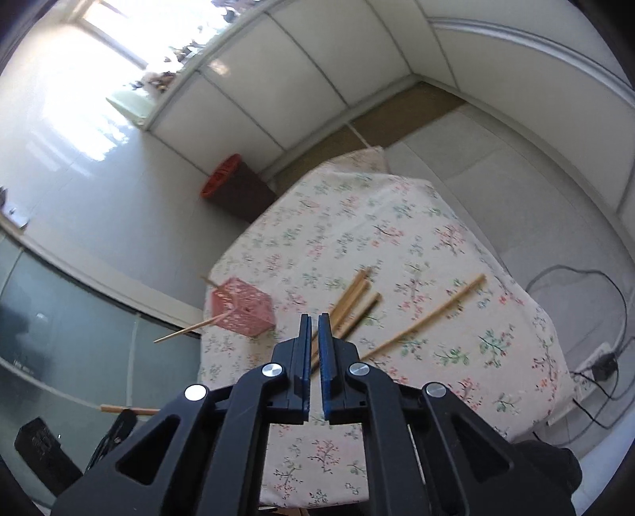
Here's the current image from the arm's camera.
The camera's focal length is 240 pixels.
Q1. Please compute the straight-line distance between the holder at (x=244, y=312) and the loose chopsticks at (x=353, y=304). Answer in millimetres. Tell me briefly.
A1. Around 180 millimeters.

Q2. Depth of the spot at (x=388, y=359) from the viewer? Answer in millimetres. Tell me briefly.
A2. The camera is 295 millimeters from the spot at (x=388, y=359).

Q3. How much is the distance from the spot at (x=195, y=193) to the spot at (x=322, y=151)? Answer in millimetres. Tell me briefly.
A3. It comes to 667 millimeters.

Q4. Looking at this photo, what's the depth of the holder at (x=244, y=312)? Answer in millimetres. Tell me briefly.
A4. Maybe 395 millimeters.

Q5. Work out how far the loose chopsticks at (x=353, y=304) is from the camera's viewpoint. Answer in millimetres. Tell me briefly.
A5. Looks like 366 millimeters.

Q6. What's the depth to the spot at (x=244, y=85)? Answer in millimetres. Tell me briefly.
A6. Somewhere near 866 millimeters.

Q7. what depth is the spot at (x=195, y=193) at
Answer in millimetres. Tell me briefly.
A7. I'd say 1061 millimeters.

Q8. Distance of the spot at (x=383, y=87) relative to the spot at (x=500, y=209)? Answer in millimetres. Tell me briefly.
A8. About 887 millimeters, straight-line.

